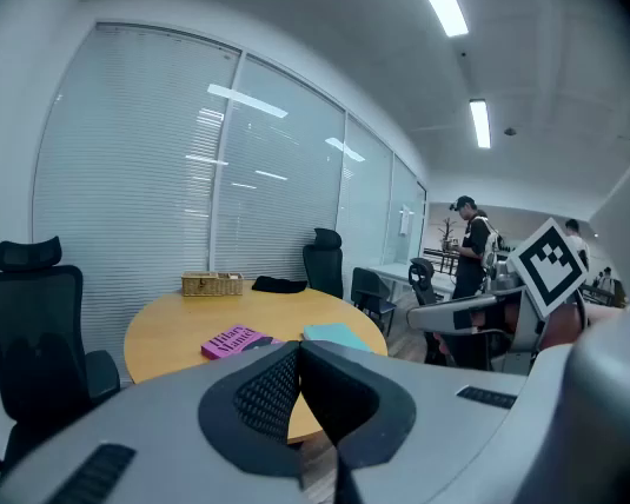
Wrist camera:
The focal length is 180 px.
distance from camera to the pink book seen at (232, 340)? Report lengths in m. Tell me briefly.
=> About 0.437 m.
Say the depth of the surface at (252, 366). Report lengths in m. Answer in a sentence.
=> Its depth is about 0.072 m.
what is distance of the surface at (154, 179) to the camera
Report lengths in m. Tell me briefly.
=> Looks like 0.676 m.
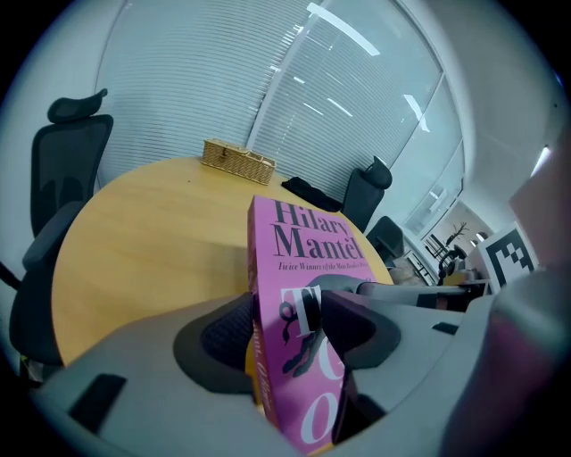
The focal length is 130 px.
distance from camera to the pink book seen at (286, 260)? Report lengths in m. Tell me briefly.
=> About 0.108 m.
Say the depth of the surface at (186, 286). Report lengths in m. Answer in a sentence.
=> Its depth is about 0.161 m.
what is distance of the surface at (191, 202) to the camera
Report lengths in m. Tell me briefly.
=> Looks like 0.290 m.
